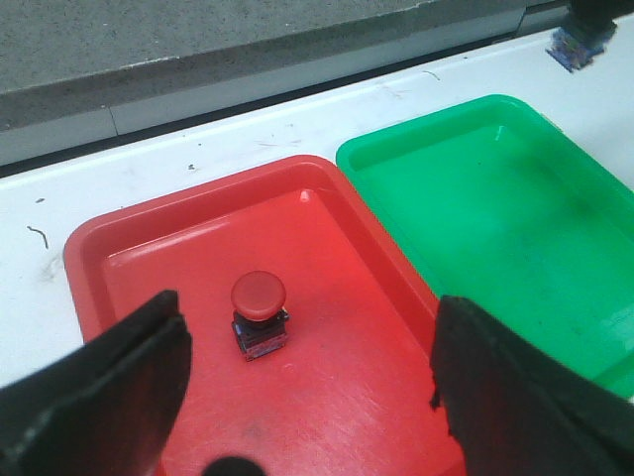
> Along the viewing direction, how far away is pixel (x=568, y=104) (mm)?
637 millimetres
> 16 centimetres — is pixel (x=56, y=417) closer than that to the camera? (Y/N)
Y
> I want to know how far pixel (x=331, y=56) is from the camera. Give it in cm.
59.0 centimetres
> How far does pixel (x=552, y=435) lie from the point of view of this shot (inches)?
2.8 inches
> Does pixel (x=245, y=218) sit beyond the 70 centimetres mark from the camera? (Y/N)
N
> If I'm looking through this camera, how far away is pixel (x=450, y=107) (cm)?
61.7 centimetres
